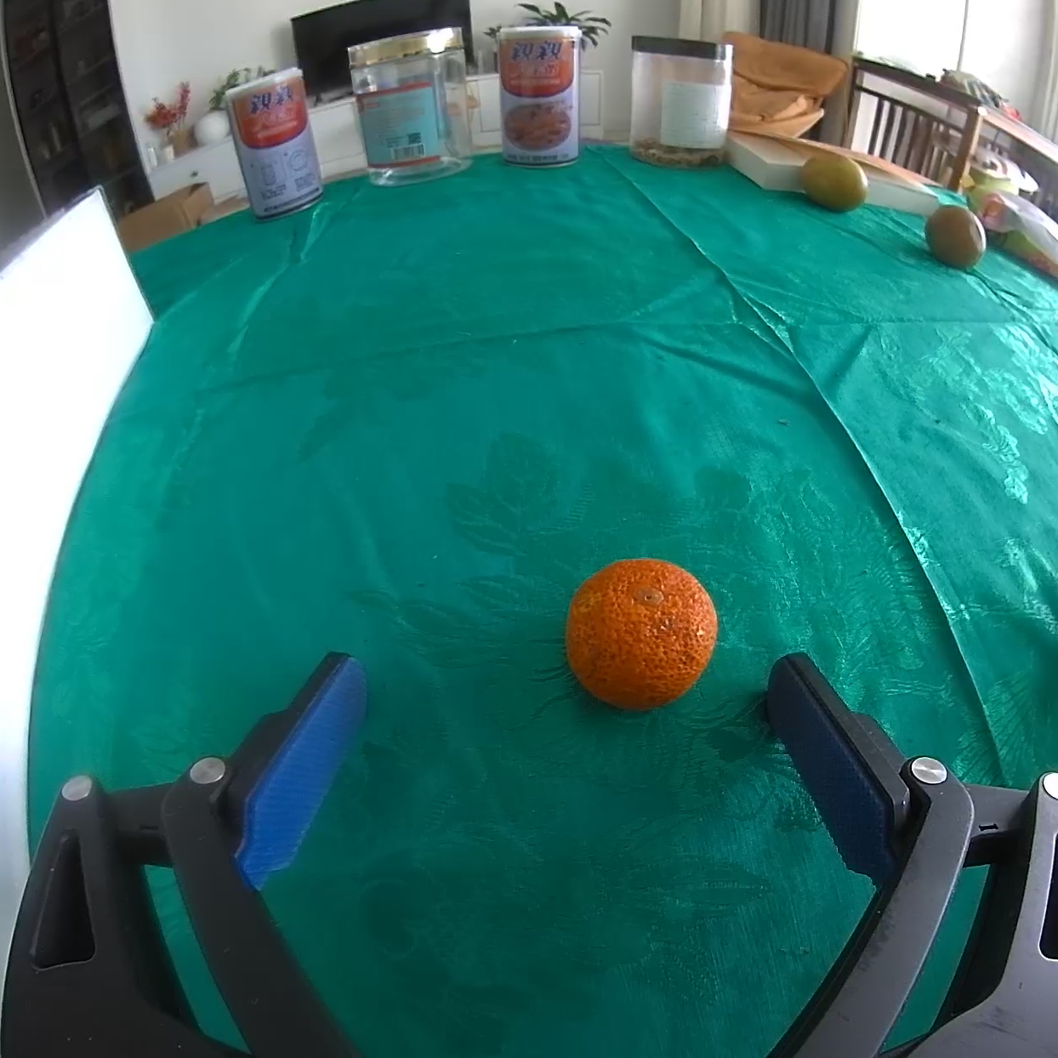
Input: Can you estimate how wide the small orange mandarin @ 642,622 actually is (inches)? Answer in JSON.
Output: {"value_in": 1.2}
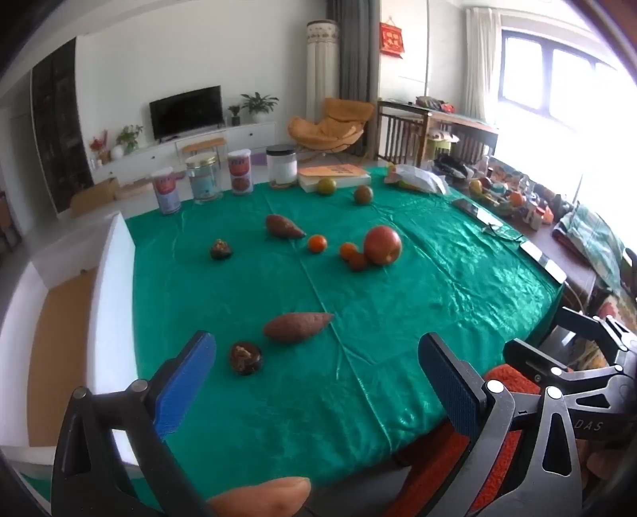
Input: Can you estimate how wide the sweet potato @ 293,327 actually is (inches)? Answer in JSON.
Output: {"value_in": 1.5}
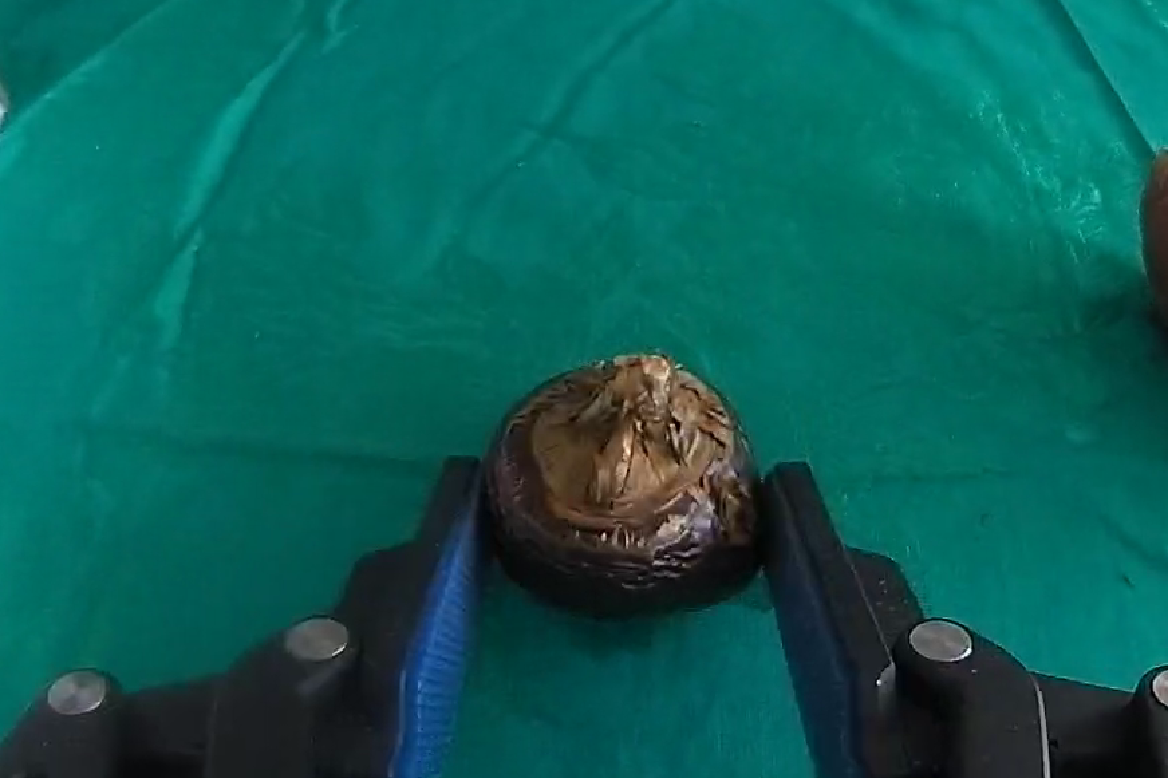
Input: Can you estimate how wide the dark brown round fruit @ 620,474 actually is (inches)? Answer in JSON.
Output: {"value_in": 1.4}
